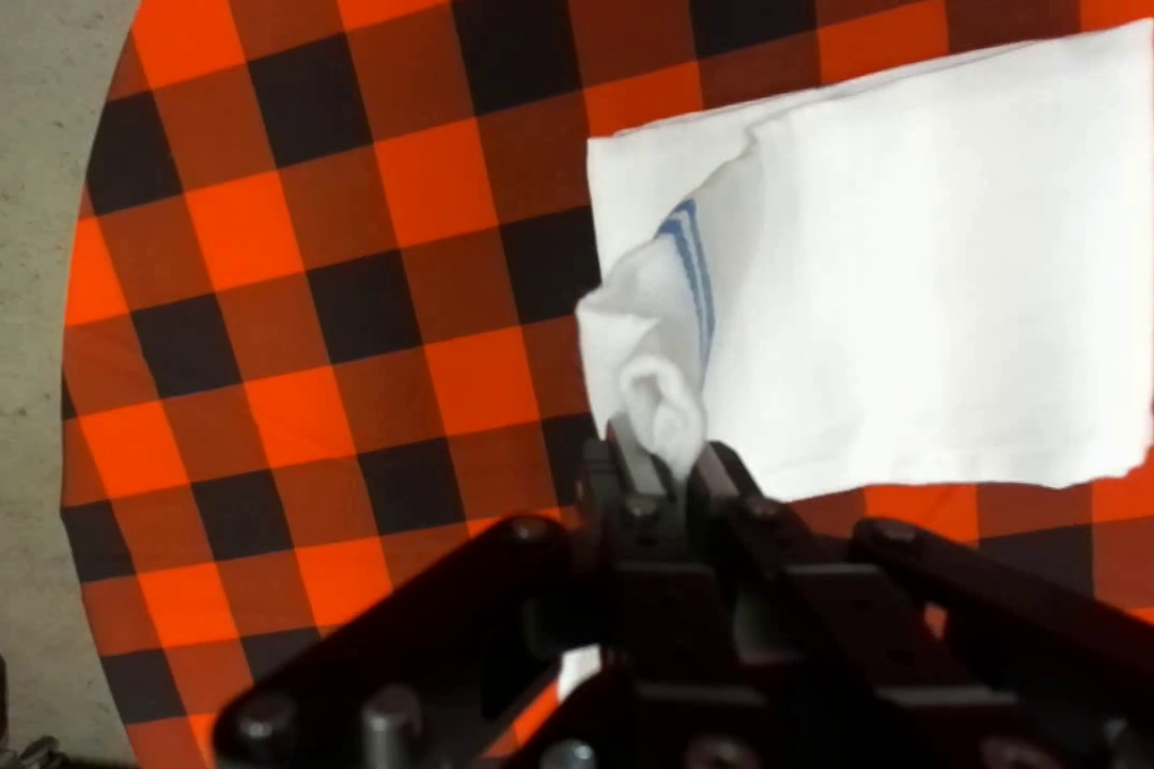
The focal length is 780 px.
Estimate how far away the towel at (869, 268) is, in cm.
28.4
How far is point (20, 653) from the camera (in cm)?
141.7
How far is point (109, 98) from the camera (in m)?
0.314
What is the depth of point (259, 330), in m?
0.332
